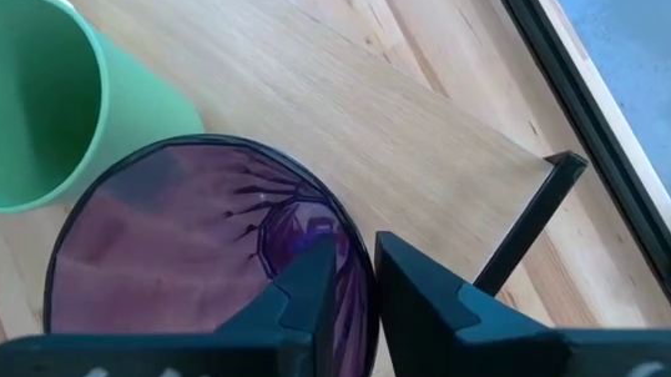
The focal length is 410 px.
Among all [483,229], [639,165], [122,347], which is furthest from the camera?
[639,165]

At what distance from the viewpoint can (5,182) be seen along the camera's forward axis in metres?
0.169

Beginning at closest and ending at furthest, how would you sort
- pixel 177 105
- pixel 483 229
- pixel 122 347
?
pixel 122 347
pixel 177 105
pixel 483 229

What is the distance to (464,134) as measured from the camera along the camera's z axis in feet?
0.839

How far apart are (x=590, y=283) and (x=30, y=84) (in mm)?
452

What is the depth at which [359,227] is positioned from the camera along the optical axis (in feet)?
0.855

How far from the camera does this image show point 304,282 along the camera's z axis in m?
0.075

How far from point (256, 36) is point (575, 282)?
0.355m

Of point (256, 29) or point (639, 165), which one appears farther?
point (639, 165)

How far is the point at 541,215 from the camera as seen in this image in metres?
0.217

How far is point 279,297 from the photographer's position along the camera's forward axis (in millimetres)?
69

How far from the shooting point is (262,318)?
0.062 metres

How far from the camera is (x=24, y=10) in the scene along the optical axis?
0.157 m

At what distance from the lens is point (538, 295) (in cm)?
38.7

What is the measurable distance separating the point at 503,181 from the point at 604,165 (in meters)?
0.192

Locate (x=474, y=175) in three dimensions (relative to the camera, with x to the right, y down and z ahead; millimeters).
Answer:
(86, -8, 254)

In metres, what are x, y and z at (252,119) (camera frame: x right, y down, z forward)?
(-0.055, -0.046, 0.267)

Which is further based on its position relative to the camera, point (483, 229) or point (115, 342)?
point (483, 229)

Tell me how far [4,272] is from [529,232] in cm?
53.6

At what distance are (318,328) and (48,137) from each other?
207 mm

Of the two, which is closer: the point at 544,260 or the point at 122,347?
the point at 122,347

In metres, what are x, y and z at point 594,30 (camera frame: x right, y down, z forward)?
(0.786, -0.480, 1.236)
